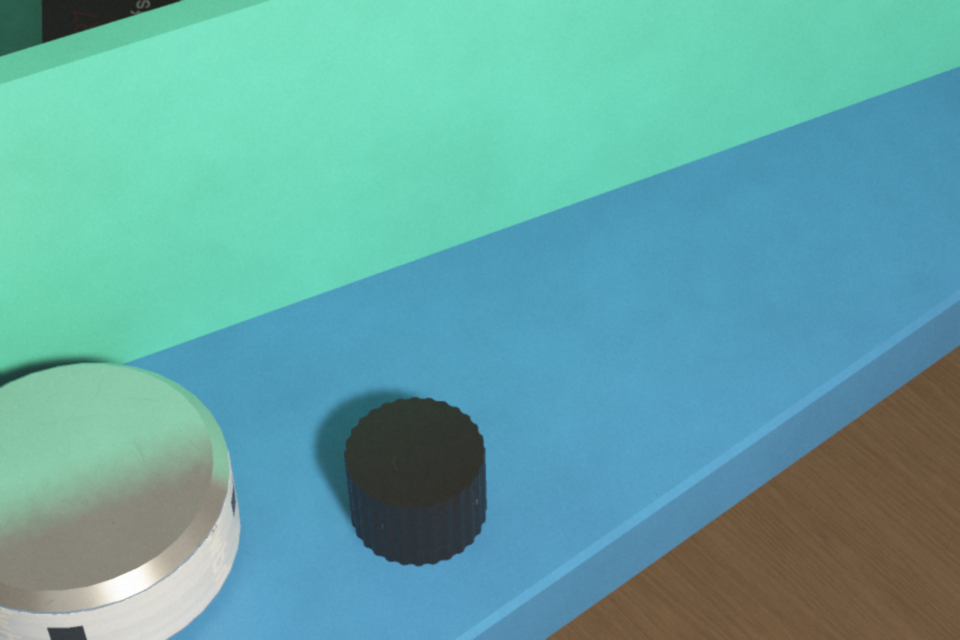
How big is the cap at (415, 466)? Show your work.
Real span: about 4.7 cm
Opposite edges: (410, 398), (423, 564)
Span in the image = sqrt((423 - 410)^2 + (564 - 398)^2) = 167 px
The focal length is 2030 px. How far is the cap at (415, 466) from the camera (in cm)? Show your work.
Distance from the camera = focal length * real span / span in the image = 2030 * 4.7 / 167 = 57.1 cm
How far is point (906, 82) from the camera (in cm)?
69.8
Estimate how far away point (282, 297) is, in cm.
63.4
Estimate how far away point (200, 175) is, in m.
0.582
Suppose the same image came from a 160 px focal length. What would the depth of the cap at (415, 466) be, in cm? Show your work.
Distance from the camera = focal length * real span / span in the image = 160 * 4.7 / 167 = 4.5 cm
